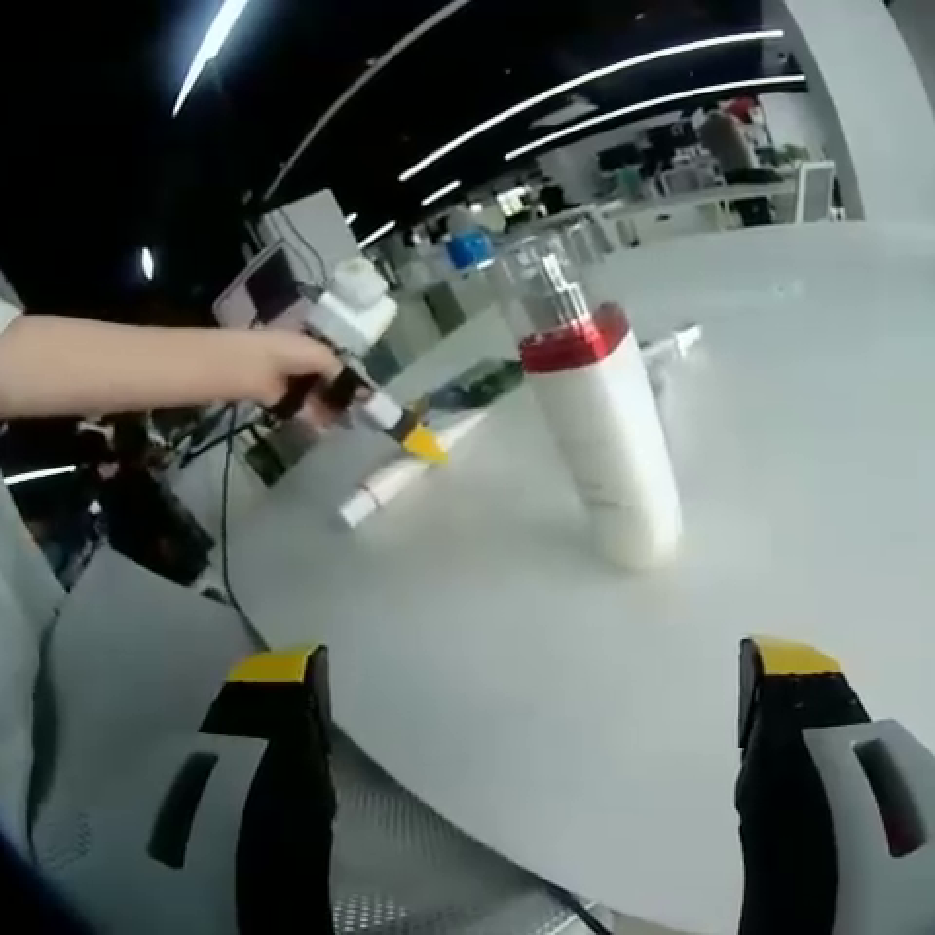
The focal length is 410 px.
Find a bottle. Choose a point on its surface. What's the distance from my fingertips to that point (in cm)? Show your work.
Where the fingertips would meet: pixel (565, 638), depth ≈ 12.8 cm
Bottle: pixel (583, 365), depth ≈ 14.4 cm
Ahead = object depth − fingertip depth = 14.4 − 12.8 = 1.6 cm
Right of the fingertips ≈ 0.7 cm
Down from the fingertips ≈ -9.3 cm
Distance = √(ahead² + right² + down²) = √(1.6² + 0.7² + (-9.3)²) = 9.5 cm
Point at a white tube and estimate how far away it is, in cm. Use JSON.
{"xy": [388, 482], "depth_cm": 36.7}
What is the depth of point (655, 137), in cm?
350.1
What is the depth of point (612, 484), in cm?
17.5
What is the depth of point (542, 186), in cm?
506.8
